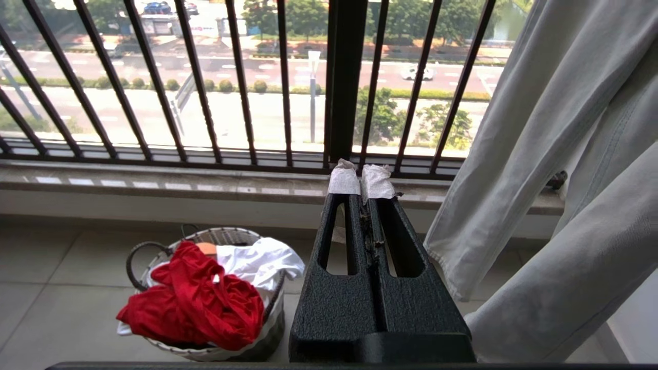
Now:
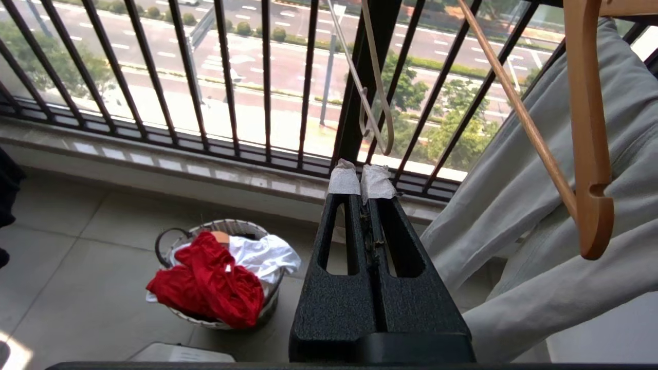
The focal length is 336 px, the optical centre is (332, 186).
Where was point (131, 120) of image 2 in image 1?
[99, 143]
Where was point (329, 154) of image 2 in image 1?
[320, 147]
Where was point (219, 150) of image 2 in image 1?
[198, 160]
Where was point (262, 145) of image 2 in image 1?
[245, 149]
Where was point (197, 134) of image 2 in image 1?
[173, 148]
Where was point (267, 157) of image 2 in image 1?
[252, 160]
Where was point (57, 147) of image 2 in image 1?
[15, 182]
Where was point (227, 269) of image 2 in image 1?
[215, 280]
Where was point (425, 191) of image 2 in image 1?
[433, 171]
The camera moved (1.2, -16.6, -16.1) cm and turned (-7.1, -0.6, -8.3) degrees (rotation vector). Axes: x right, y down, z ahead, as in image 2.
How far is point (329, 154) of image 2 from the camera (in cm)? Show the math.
In image 1: (320, 147)
Lens distortion: small
With the camera's turn undone = (320, 147) rotated by (7.1, 0.6, 8.3) degrees = (332, 103)
Disparity in y = 103 - 154 = -51 px
Pixels from centre = 103 - 186 = -83 px
Depth = (focal length * move down - pixels from centre * move ahead) / disparity = (336 * (-16.6) - (-83) * (-16.1)) / (-51) = (-5577.6 - 1336.3) / (-51) = -6913.9 / (-51) = 135.6 cm
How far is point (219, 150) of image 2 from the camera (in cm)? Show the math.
In image 1: (198, 160)
Lens distortion: small
With the camera's turn undone = (198, 160) rotated by (7.1, 0.6, 8.3) degrees = (208, 98)
Disparity in y = 98 - 150 = -52 px
Pixels from centre = 98 - 186 = -88 px
Depth = (focal length * move down - pixels from centre * move ahead) / disparity = (336 * (-16.6) - (-88) * (-16.1)) / (-52) = (-5577.6 - 1416.8) / (-52) = -6994.4 / (-52) = 134.5 cm
